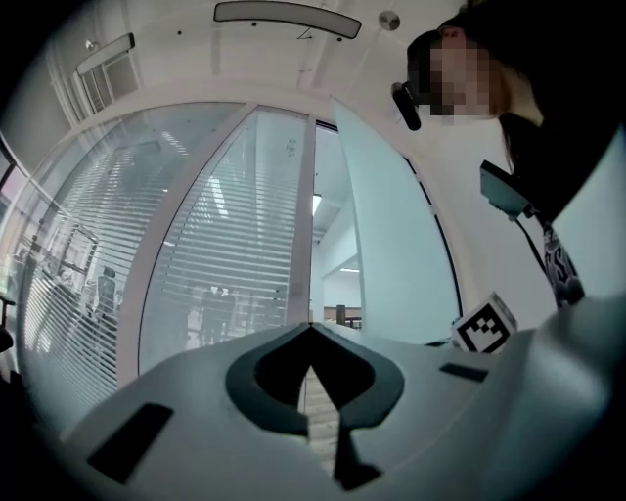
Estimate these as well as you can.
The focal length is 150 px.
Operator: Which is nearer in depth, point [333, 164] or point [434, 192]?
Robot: point [434, 192]
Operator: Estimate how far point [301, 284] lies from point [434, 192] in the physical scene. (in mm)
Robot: 1287
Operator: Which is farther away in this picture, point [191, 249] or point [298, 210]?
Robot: point [298, 210]
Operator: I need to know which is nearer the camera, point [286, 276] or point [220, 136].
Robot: point [286, 276]
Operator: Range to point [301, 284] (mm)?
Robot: 401
